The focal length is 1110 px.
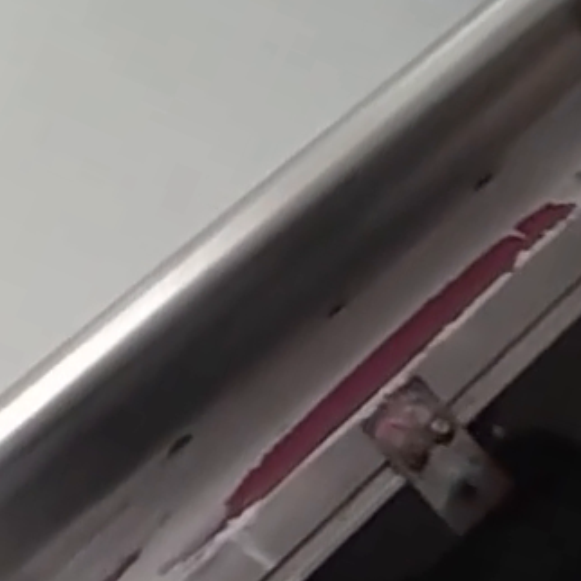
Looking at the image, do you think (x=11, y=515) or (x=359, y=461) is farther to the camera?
(x=359, y=461)

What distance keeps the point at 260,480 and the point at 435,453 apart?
83mm

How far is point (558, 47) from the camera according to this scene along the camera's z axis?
508 mm

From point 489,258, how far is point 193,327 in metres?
0.205

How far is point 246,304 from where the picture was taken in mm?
456

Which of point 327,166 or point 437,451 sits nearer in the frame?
point 327,166

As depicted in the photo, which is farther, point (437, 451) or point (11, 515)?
point (437, 451)

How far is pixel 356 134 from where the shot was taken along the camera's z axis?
460mm

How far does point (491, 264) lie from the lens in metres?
0.585

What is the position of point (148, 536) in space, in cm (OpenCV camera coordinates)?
(-6.7, 11.6, 52.5)

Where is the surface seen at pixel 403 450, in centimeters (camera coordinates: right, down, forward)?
(5.2, 7.5, 53.0)

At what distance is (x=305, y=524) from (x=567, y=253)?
0.188 m

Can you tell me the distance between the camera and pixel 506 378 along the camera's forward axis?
0.555m

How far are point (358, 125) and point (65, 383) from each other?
0.160 m

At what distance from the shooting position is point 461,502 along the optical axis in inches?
21.01

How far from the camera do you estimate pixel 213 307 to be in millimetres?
441

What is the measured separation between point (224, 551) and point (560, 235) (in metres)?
0.227

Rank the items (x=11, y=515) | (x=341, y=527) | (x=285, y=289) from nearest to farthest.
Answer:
(x=11, y=515) < (x=285, y=289) < (x=341, y=527)

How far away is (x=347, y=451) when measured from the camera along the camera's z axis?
0.533 m

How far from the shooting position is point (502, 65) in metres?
0.496

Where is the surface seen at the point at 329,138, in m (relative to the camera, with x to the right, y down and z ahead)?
(0.016, -0.063, 0.457)

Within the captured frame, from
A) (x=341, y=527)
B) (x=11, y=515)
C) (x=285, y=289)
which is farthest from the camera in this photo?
(x=341, y=527)

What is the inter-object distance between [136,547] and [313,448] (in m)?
0.095
